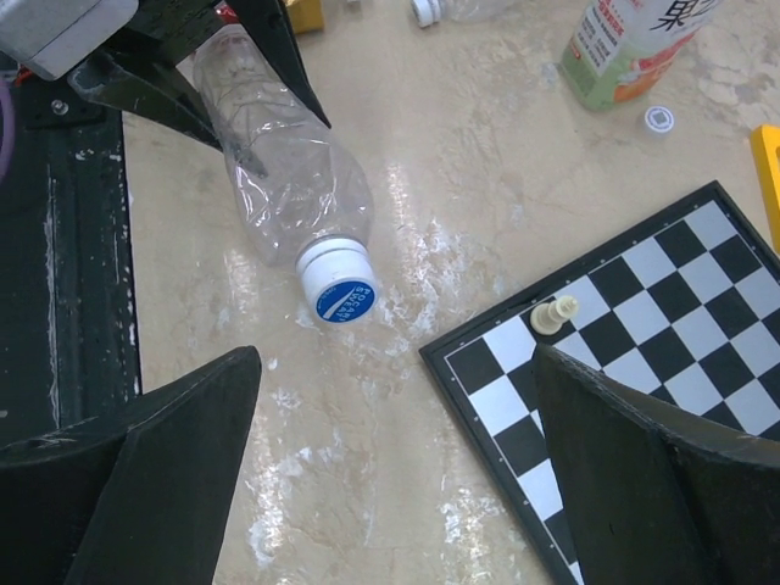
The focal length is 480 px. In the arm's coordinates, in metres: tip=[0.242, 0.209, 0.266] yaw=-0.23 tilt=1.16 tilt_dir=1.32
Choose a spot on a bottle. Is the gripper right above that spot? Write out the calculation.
Bottle: at (305, 201)
Where the gripper would land: (385, 407)
Error right in the picture ~ -0.039 m
Error up in the picture ~ 0.074 m
Picture right, in the arm's axes = (cos(yaw), sin(yaw)) = (cos(-0.23), sin(-0.23)) = (0.974, -0.228)
Picture up, in the arm's axes = (-sin(yaw), cos(yaw)) = (0.228, 0.974)
Move = error right * picture right + error up * picture up = -0.039 * (0.974, -0.228) + 0.074 * (0.228, 0.974) = (-0.021, 0.081) m
Target = tip + move = (0.242, 0.209) + (-0.021, 0.081) = (0.221, 0.290) m
Length of the move = sqrt((-0.021)**2 + 0.081**2) = 0.084 m
Lined up (within 0.02 m)? 0.084 >= 0.02, so no
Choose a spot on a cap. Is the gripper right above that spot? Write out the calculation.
Cap: at (336, 277)
Where the gripper would land: (385, 407)
Error right in the picture ~ -0.022 m
Error up in the picture ~ 0.036 m
Picture right, in the arm's axes = (cos(yaw), sin(yaw)) = (cos(-0.23), sin(-0.23)) = (0.974, -0.228)
Picture up, in the arm's axes = (-sin(yaw), cos(yaw)) = (0.228, 0.974)
Move = error right * picture right + error up * picture up = -0.022 * (0.974, -0.228) + 0.036 * (0.228, 0.974) = (-0.013, 0.040) m
Target = tip + move = (0.242, 0.209) + (-0.013, 0.040) = (0.229, 0.249) m
Length of the move = sqrt((-0.013)**2 + 0.040**2) = 0.042 m
Lined up (within 0.02 m)? 0.042 >= 0.02, so no
